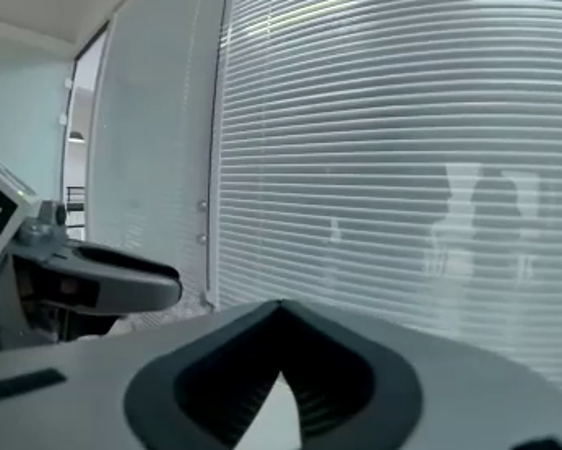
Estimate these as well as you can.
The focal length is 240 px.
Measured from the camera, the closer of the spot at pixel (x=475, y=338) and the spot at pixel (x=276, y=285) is the spot at pixel (x=475, y=338).
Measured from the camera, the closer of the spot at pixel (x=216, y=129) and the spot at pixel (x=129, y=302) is the spot at pixel (x=129, y=302).
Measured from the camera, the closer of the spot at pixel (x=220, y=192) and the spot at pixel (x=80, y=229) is the spot at pixel (x=220, y=192).
